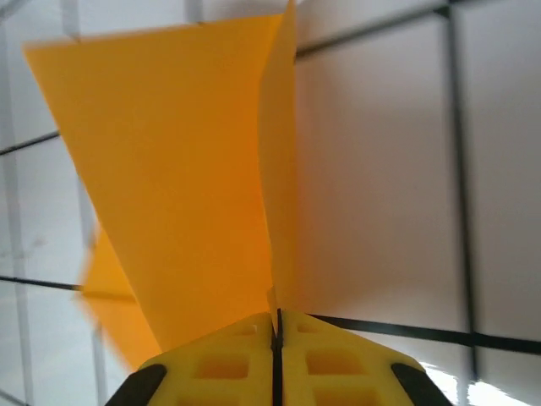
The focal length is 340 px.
1. What's the camera depth reading for the spot at x=181, y=235 in millimeters? Just the number.
130
2. closer to camera: the spot at x=416, y=238 or the spot at x=13, y=348?
spot at x=416, y=238
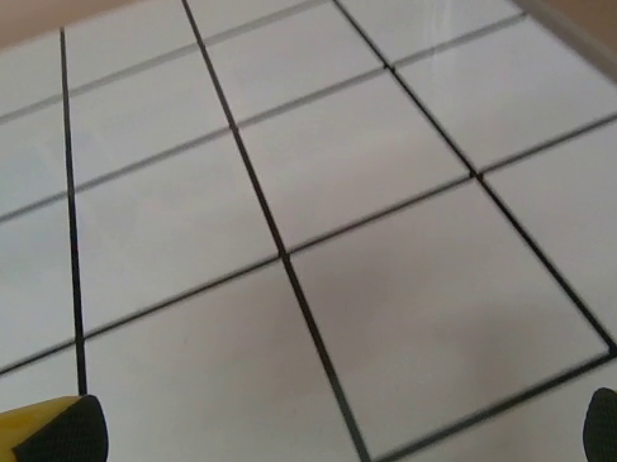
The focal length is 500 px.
3. What's the camera depth reading for the spot at x=74, y=301 in millimeters? Just the number.
244
4. closer to camera: the spot at x=46, y=168 or the spot at x=12, y=31?
spot at x=46, y=168
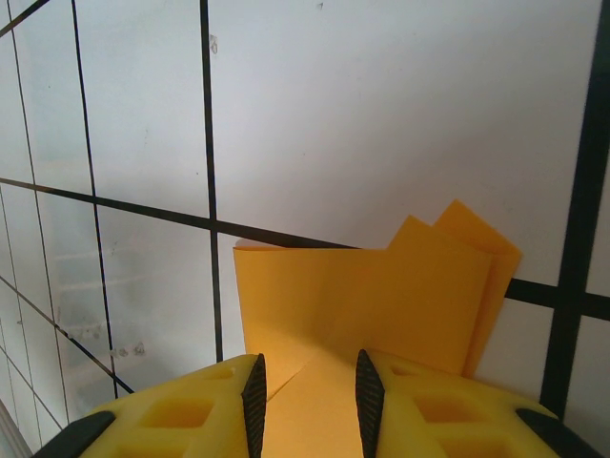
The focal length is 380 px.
5. What's the camera depth reading for the spot at x=375, y=248 in millimeters? Just the number.
87
6. closer to camera: the spot at x=158, y=324 or the spot at x=288, y=296?
spot at x=288, y=296
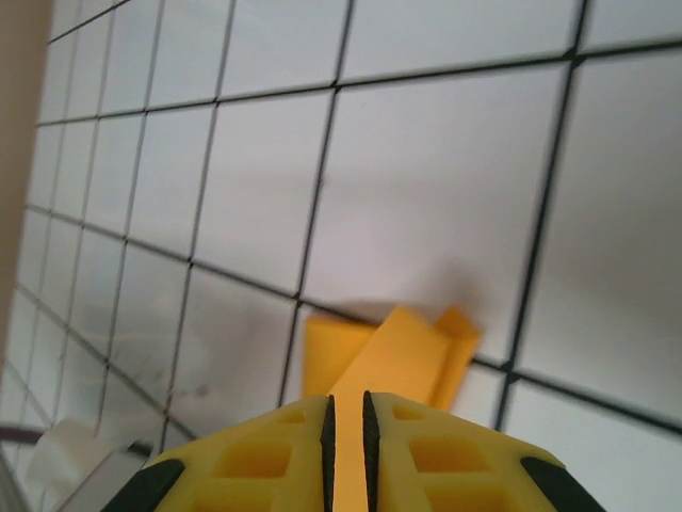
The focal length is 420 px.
7. What's the camera depth reading for the spot at x=598, y=189 in millimeters? Just the number.
122
8. closer to camera: the spot at x=305, y=388 or the spot at x=68, y=300?
spot at x=305, y=388
